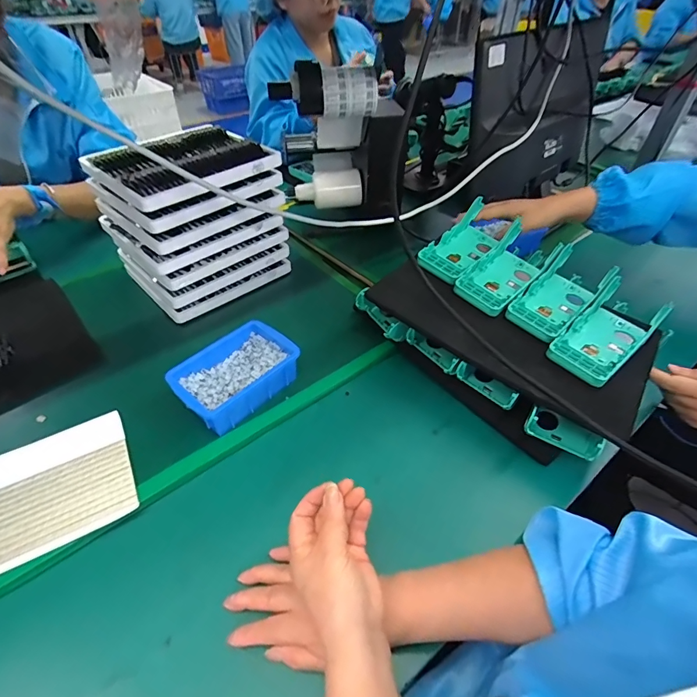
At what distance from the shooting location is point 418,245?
0.81 meters

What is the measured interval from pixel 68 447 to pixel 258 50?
1030mm

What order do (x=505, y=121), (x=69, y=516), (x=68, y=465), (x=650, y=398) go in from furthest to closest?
1. (x=505, y=121)
2. (x=650, y=398)
3. (x=68, y=465)
4. (x=69, y=516)

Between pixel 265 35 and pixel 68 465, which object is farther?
pixel 265 35

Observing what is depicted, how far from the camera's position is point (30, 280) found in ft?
2.37

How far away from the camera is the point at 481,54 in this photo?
62.5cm

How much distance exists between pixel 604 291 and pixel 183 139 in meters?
0.66

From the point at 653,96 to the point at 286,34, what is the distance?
1.66 metres

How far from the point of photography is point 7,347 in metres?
0.57

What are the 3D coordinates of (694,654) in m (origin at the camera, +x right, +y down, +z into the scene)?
(0.185, 0.164, 0.217)

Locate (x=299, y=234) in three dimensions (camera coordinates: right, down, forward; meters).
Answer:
(-0.099, -0.233, 0.828)

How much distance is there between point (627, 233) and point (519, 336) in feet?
0.98

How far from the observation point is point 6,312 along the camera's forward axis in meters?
0.63

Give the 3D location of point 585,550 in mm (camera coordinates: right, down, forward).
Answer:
(199, 170, 342)

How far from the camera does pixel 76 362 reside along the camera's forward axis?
0.58 metres

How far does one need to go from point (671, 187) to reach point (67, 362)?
904 mm

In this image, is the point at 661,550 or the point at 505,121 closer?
the point at 661,550

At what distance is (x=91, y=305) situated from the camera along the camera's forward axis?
2.215 ft

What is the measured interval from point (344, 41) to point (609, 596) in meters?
1.36

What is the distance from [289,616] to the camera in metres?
0.36

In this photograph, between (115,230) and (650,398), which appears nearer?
(650,398)

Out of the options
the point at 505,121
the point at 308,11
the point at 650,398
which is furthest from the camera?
the point at 308,11

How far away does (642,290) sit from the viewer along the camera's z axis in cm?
86.2
